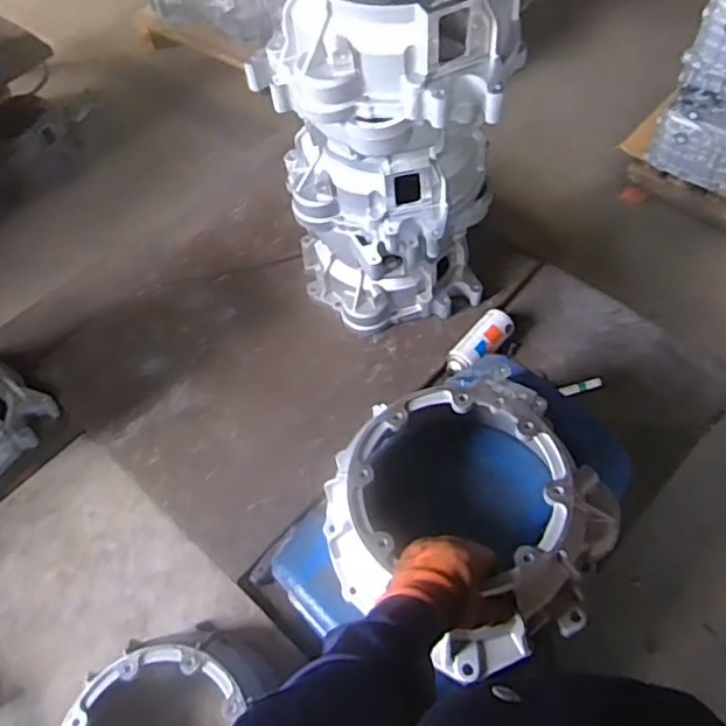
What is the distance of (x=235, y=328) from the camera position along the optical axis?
137.2 centimetres

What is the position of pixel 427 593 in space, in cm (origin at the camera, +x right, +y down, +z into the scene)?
(5.8, 20.8, 59.3)

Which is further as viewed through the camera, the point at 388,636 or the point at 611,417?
the point at 611,417

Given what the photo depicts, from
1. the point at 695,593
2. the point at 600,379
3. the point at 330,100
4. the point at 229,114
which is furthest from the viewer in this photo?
the point at 229,114

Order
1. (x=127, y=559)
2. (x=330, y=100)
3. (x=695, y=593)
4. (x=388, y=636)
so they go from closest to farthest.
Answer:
(x=388, y=636) → (x=330, y=100) → (x=127, y=559) → (x=695, y=593)

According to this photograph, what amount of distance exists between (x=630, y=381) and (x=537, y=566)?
25.84 inches

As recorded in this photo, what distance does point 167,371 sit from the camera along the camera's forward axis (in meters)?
1.337

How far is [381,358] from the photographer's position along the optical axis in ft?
4.102

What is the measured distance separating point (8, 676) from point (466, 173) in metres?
1.068

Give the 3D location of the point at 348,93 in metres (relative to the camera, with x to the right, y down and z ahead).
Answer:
(-0.019, -0.346, 0.841)

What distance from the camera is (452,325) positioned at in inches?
51.26

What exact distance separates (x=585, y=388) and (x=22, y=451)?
3.435ft

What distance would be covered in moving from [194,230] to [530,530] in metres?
1.114

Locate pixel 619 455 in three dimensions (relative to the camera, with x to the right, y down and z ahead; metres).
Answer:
(0.355, 0.129, 0.907)

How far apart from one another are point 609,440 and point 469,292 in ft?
1.621

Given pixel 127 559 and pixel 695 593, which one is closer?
pixel 127 559

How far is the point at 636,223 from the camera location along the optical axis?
7.176 feet

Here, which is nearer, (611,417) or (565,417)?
(565,417)

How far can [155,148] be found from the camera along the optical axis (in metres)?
2.343

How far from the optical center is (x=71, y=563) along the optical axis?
3.644ft

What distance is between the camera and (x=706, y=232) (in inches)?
79.75

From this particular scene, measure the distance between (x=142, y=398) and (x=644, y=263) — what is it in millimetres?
1664

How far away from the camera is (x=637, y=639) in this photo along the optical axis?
1.395 meters
